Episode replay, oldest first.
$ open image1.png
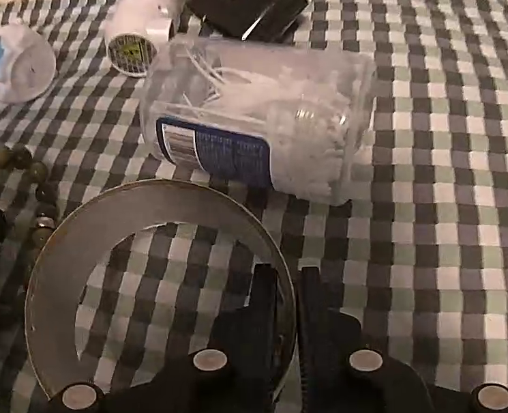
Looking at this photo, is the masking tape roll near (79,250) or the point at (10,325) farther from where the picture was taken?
the point at (10,325)

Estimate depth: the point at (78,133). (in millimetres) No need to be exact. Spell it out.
two hundred twenty-eight millimetres

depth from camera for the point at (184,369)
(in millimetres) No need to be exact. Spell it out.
seventy-seven millimetres

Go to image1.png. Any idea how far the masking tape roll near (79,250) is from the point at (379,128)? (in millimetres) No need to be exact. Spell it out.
one hundred forty-six millimetres

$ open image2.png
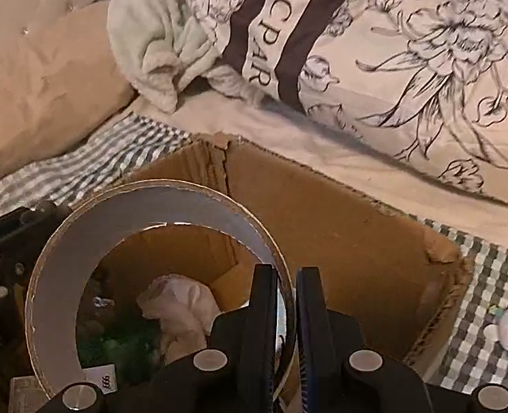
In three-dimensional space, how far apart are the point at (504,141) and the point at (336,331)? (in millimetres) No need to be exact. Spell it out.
three hundred eighty-four millimetres

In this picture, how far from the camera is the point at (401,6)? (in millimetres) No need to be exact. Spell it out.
four hundred twenty-six millimetres

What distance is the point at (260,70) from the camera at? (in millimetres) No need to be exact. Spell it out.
five hundred thirty millimetres

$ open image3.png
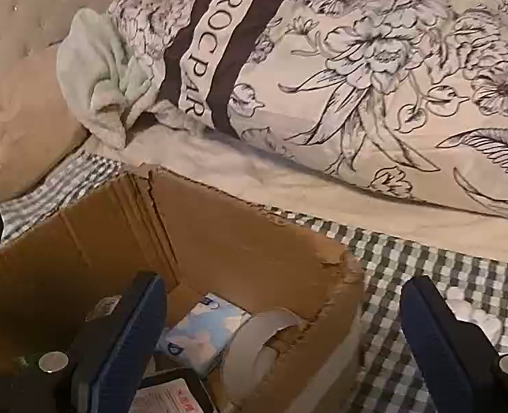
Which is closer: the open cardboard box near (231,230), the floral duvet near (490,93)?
the open cardboard box

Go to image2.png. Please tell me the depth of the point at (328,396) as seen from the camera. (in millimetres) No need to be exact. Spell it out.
seventy-six millimetres

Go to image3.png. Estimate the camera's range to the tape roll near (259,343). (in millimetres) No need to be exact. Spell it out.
three hundred twenty millimetres

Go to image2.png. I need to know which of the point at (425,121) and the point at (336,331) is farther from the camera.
the point at (425,121)

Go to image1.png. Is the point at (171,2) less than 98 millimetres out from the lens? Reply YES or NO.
NO

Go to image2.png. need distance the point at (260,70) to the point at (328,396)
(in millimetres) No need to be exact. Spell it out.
five hundred two millimetres

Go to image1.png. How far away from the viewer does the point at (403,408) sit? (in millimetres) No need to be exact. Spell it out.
sixty-four millimetres

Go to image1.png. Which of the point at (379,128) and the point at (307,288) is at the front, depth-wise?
the point at (307,288)

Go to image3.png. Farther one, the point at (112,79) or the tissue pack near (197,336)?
the point at (112,79)

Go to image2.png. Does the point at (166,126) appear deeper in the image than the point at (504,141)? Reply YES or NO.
YES

